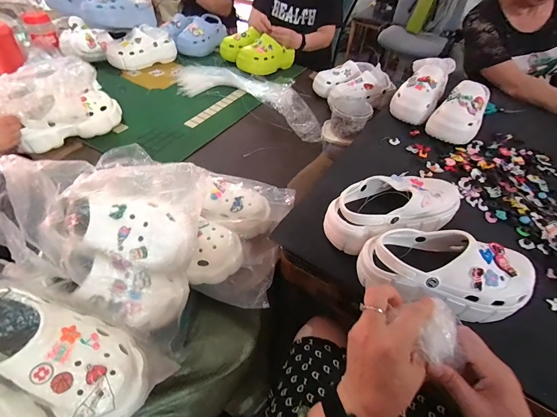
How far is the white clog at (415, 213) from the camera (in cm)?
54.2
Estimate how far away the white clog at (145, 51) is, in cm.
116.2
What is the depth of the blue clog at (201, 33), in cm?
129.8
